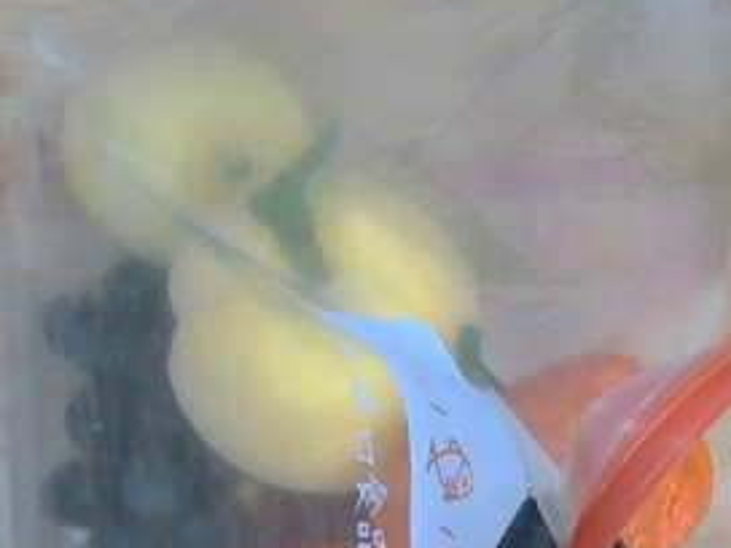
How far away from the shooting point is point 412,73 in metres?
0.36

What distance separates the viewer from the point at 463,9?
372mm

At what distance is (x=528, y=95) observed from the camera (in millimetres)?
372

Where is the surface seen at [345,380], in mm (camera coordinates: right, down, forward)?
(-4, 23, 234)

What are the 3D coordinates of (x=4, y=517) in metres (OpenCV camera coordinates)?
(-0.103, 0.071, 0.322)

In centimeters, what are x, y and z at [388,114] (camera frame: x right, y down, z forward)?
(0.9, -5.1, 35.4)

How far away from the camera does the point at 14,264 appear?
331 mm

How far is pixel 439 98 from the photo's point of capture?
14.24 inches

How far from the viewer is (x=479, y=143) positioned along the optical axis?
0.36 metres

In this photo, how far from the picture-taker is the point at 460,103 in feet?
1.19

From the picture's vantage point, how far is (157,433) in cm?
31.7

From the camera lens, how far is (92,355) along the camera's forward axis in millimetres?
332
